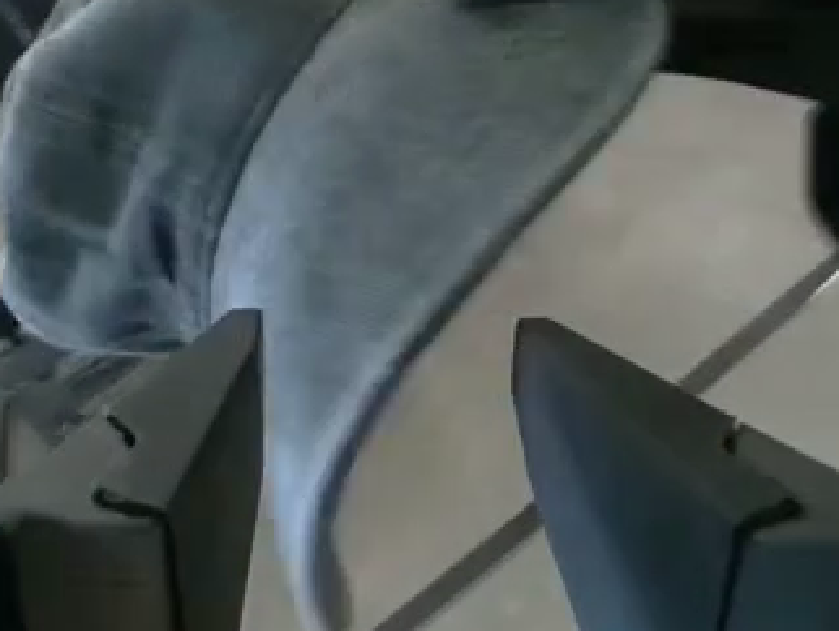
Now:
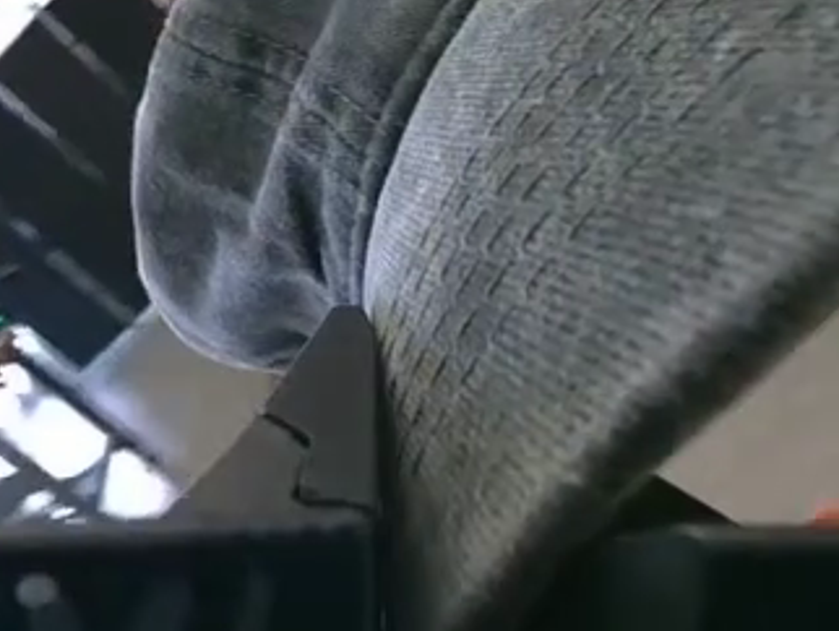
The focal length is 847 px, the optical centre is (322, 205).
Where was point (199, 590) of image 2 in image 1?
on the gripper
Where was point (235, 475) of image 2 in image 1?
on the gripper
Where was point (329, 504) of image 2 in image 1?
on the gripper
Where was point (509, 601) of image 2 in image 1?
on the gripper
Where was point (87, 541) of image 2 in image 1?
on the gripper
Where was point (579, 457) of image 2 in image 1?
on the gripper
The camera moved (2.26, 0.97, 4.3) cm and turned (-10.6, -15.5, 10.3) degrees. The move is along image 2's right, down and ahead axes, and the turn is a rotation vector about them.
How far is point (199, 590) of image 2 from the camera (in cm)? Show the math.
Same point in image 1: it moves with the camera, so can't triangulate
Estimated depth ≈ 3.6 cm
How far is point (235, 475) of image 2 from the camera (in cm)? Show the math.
Same point in image 1: it moves with the camera, so can't triangulate
Estimated depth ≈ 6.5 cm
